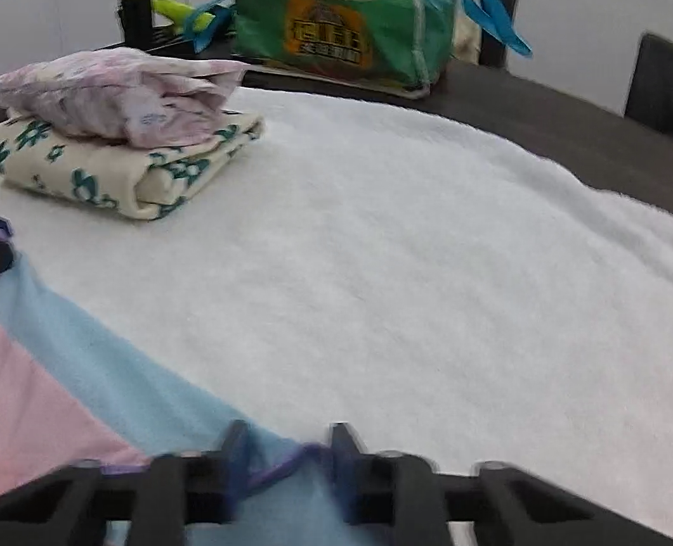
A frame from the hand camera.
Q: How far away from the viewer does the ruffled pastel floral cloth at 115,88 sit?
a) 9 inches
b) 18 inches
A: a
Q: Identify whichever of the green zip bag at 337,31 and the white blanket at 420,272 lies farther from the camera.
a) the green zip bag
b) the white blanket
A: a
Q: Work out how far the spot at pixel 128,410 is from the camera's viewpoint.
a) 6 inches
b) 13 inches
c) 3 inches
A: a
Q: What's the depth to the spot at pixel 328,107?
a) 17 inches
b) 36 inches
A: a
Q: I need to know if the spot at pixel 328,197 is closer than 7 inches to the camera.
a) Yes
b) No
A: b
